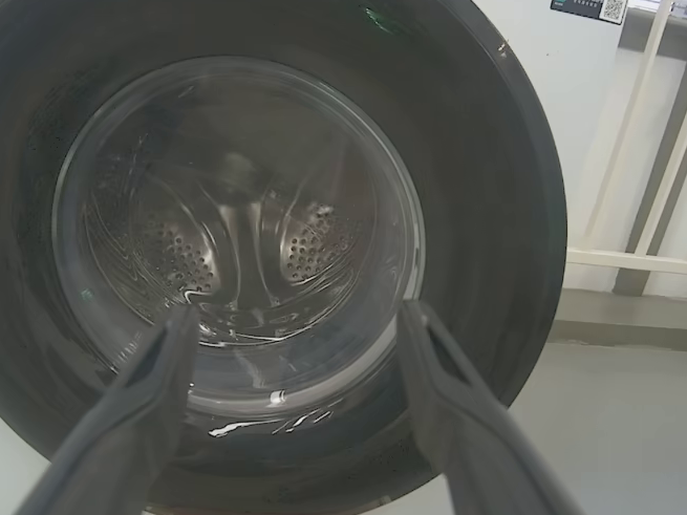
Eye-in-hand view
How far apart are the point at [383, 470] and the point at [180, 132] in real space, point to point? No need to be exact. Reply in plain English.
Answer:
The segment joining the point at [383, 470] and the point at [180, 132] has a length of 356 millimetres.
closer one? the point at [490, 274] / the point at [632, 493]
Reply in plain English.
Answer:
Of the point at [632, 493] and the point at [490, 274], the one nearer the lens is the point at [490, 274].
Which has the lower depth value, the point at [372, 330] or the point at [180, 132]? Reply in plain English.
Answer:
Out of the point at [372, 330] and the point at [180, 132], closest to the camera is the point at [180, 132].
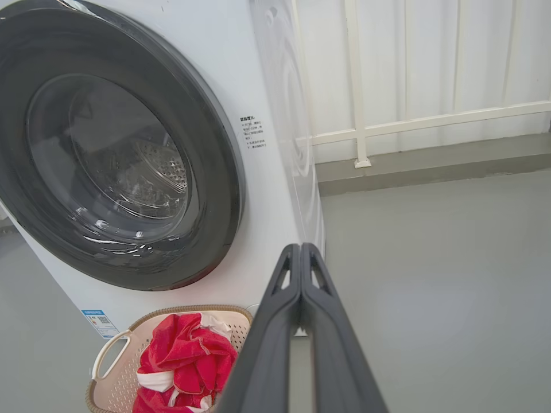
How far apart are the point at [99, 365] and the point at [519, 44] in real space, point to point? No need to be exact. Reply in plain English.
Answer:
The segment joining the point at [99, 365] and the point at [519, 44] has a length of 1731 millimetres.
closer one? the point at [519, 44] / the point at [179, 127]
Reply in plain English.
Answer:
Of the point at [179, 127] and the point at [519, 44], the one nearer the lens is the point at [179, 127].
Which has the lower depth value, the point at [293, 179] or the point at [528, 187]? Reply in plain English.
Answer:
Out of the point at [293, 179] and the point at [528, 187], closest to the camera is the point at [293, 179].
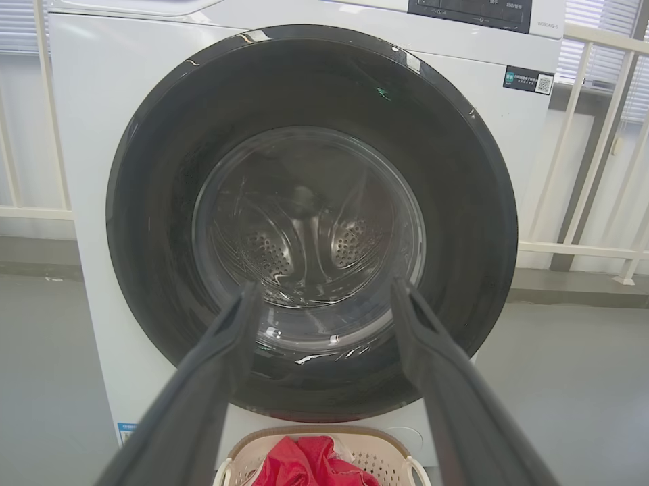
How far apart are the point at [453, 219] and the point at [122, 406] in real space, point to point? No need to be exact. Reply in plain English.
Answer:
The segment joining the point at [453, 219] and the point at [122, 406] has a length of 594 millimetres.
closer one? the point at [122, 406] / the point at [267, 184]
Reply in plain English.
Answer:
Of the point at [267, 184] and the point at [122, 406], the one nearer the lens is the point at [267, 184].
Which has the lower depth value, the point at [583, 239] or the point at [453, 219]? Reply in plain English.
Answer:
Out of the point at [583, 239] and the point at [453, 219], closest to the camera is the point at [453, 219].
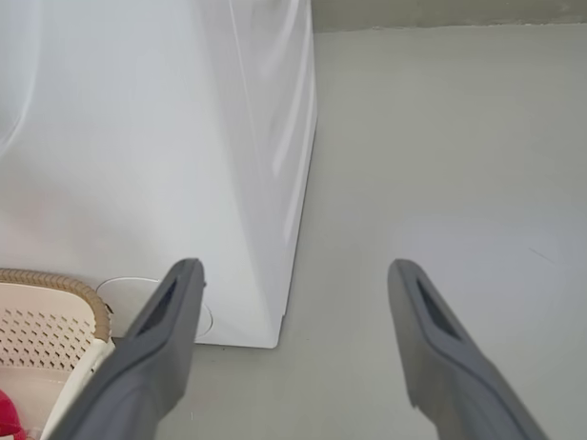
How far apart are the point at [219, 107] and the point at [549, 290] in real space, point to point? No need to be exact. Reply in plain English.
Answer:
The segment joining the point at [219, 107] and the point at [549, 290] has a length of 434 millimetres.
closer one? the point at [219, 107] / the point at [549, 290]
Reply in plain English.
Answer:
Of the point at [549, 290] and the point at [219, 107], the one nearer the lens is the point at [219, 107].
Which has the lower depth value, the point at [36, 124] or the point at [7, 190]? Reply in plain English.
Answer:
Out of the point at [36, 124] and the point at [7, 190], closest to the camera is the point at [36, 124].
